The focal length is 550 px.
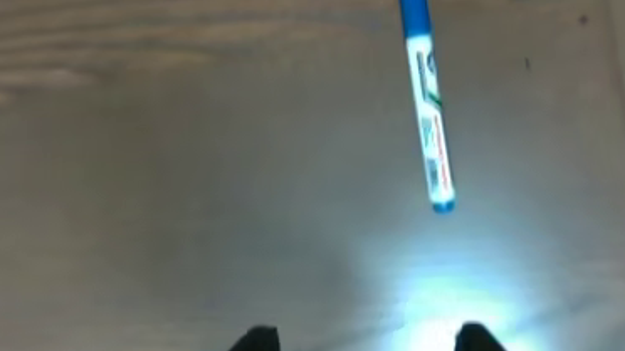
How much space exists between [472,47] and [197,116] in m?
0.17

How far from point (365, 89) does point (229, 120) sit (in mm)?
86

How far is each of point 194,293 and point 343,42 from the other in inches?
7.39

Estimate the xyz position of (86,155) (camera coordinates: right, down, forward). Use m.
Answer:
(-0.144, -0.013, 0.363)

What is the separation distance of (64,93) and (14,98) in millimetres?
36

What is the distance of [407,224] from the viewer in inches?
13.01

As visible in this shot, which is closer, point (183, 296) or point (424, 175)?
point (424, 175)

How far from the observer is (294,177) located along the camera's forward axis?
1.111ft

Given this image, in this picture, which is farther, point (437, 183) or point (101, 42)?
point (101, 42)

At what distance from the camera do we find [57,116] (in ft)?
1.19

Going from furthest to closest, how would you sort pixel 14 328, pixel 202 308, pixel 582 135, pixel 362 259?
pixel 14 328, pixel 202 308, pixel 362 259, pixel 582 135

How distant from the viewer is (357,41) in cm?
31.6

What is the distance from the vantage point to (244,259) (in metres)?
0.35

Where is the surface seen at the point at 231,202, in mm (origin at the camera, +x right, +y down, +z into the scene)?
(-50, 17, 349)

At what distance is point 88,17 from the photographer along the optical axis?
346 mm

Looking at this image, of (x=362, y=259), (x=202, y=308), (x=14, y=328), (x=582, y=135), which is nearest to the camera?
(x=582, y=135)

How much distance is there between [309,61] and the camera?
0.32 meters

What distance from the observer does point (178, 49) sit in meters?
0.34

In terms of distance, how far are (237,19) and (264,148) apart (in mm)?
79

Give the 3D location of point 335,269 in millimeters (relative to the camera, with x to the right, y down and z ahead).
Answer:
(15, 59, 345)

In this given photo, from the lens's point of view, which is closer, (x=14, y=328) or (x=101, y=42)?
(x=101, y=42)

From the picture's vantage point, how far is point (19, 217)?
381 millimetres

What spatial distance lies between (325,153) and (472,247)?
0.11 m
